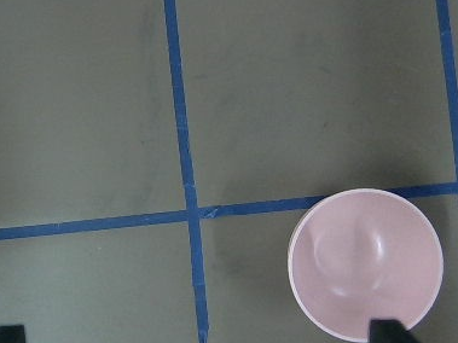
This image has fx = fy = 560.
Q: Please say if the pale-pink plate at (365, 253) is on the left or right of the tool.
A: right
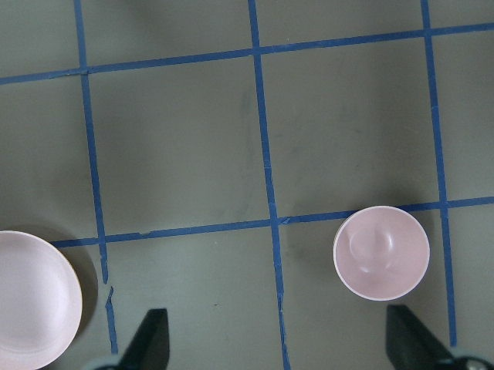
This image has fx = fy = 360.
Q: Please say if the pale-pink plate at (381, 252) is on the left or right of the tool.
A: right
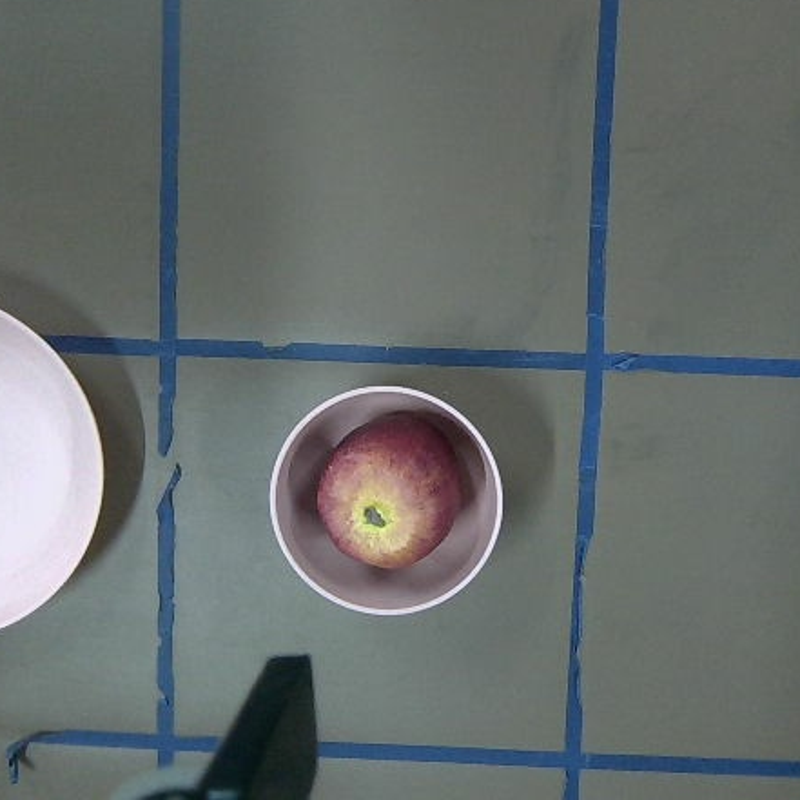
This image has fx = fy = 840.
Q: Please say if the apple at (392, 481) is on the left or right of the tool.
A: left
